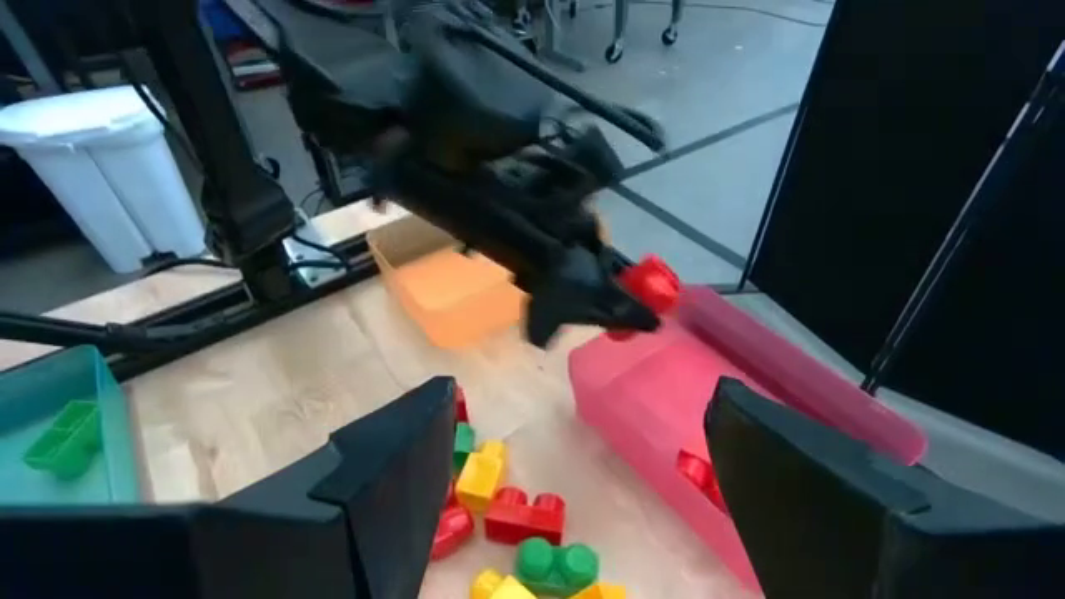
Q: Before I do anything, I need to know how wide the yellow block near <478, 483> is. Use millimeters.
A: 36 mm
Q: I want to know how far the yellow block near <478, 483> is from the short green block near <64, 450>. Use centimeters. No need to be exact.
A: 38 cm
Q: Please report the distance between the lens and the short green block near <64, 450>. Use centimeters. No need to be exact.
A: 48 cm
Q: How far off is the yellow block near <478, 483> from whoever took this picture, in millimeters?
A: 448 mm
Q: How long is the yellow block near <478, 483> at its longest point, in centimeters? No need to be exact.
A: 6 cm
